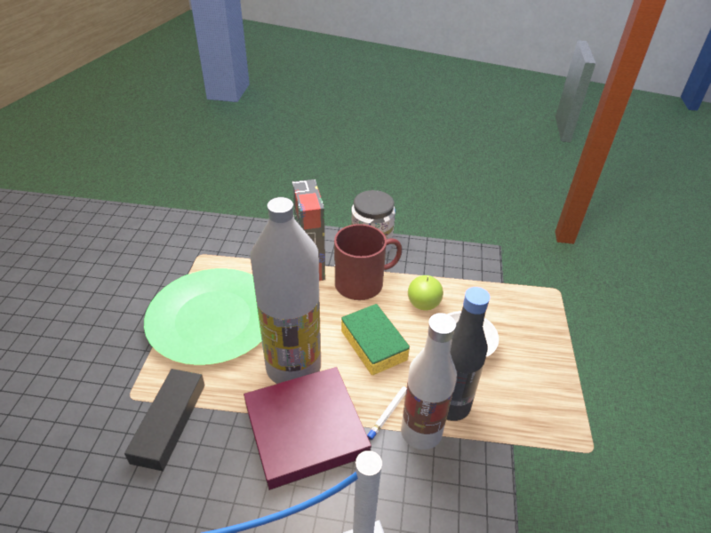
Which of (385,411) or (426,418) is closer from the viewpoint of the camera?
(426,418)

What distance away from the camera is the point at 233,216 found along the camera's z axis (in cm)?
116.1

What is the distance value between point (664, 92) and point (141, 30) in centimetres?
328.6

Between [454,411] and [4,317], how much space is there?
29.77 inches

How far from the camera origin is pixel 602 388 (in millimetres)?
1715

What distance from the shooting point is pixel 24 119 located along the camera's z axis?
285.0cm

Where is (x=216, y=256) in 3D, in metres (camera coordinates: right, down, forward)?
(-0.265, -0.019, 1.067)

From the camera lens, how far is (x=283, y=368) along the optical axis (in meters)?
0.820

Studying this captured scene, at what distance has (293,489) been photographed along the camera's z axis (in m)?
0.735

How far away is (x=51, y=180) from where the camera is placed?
2458mm

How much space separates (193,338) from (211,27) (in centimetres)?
232.9

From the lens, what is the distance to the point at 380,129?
112.71 inches

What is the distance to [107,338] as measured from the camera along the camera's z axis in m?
0.915

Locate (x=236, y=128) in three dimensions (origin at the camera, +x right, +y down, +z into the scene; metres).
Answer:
(-0.601, -0.701, 2.835)

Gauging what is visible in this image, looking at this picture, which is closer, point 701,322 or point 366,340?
point 366,340

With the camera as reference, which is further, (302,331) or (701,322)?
(701,322)

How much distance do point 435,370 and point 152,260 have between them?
2.056ft
